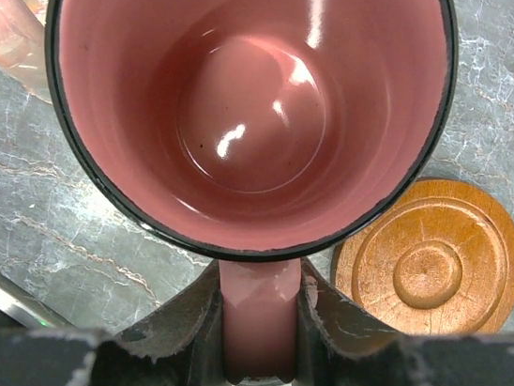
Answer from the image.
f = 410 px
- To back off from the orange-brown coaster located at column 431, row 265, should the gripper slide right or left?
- Left.
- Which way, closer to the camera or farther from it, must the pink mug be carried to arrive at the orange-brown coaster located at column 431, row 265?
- Farther.
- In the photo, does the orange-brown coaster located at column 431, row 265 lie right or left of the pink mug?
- Right.
